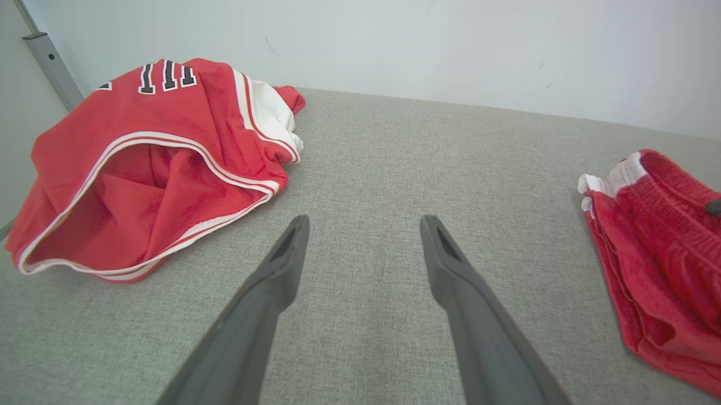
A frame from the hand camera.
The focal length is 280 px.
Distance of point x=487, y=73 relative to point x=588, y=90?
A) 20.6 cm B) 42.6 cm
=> A
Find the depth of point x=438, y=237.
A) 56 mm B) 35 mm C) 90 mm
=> C
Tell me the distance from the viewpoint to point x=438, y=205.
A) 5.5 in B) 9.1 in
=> B
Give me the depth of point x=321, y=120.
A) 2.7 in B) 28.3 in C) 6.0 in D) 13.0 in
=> D
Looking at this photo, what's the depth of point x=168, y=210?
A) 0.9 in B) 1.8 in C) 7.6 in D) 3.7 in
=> C
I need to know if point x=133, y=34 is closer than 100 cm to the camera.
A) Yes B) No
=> A
